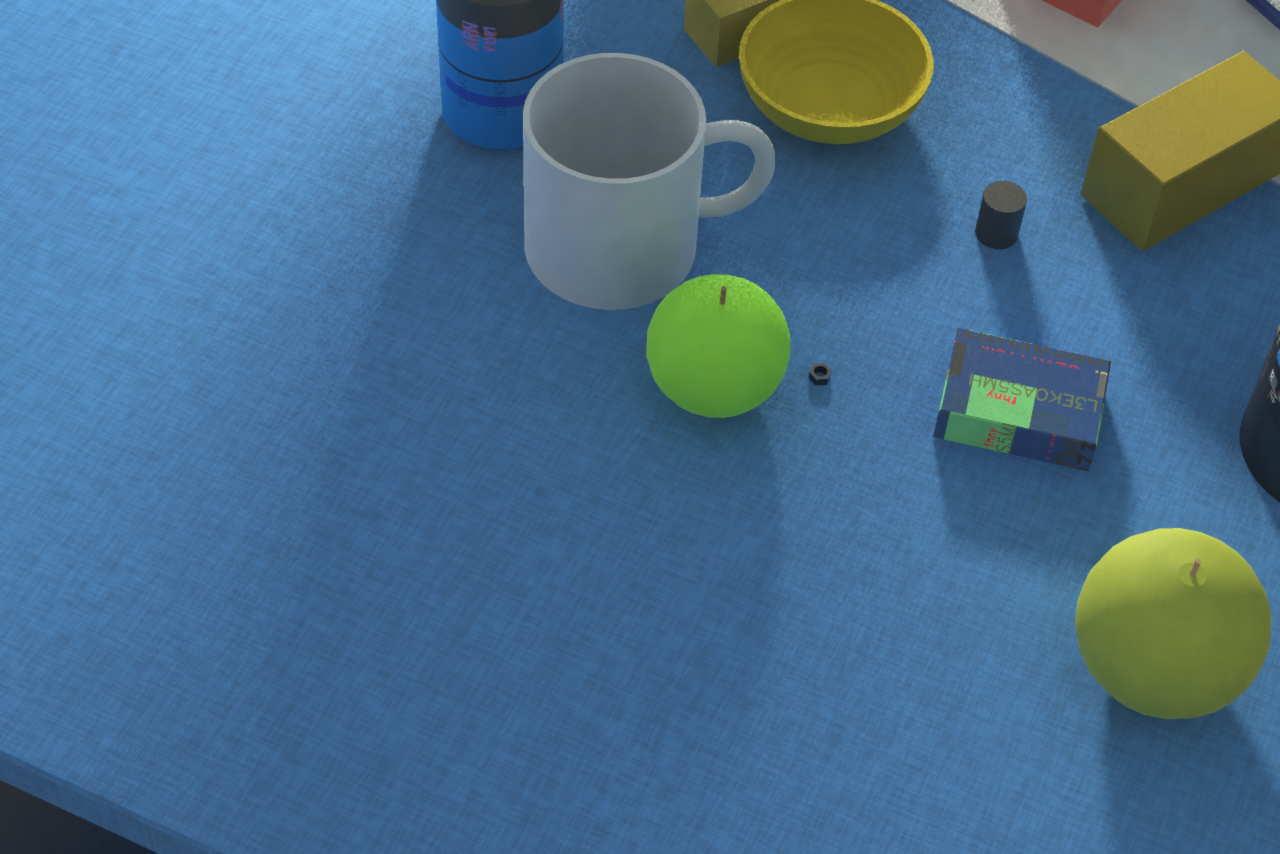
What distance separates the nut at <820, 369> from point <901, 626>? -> 14.6 cm
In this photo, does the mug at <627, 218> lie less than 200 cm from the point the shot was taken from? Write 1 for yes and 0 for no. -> 1
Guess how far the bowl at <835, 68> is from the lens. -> 121.1 cm
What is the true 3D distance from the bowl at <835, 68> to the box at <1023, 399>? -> 24.7 cm
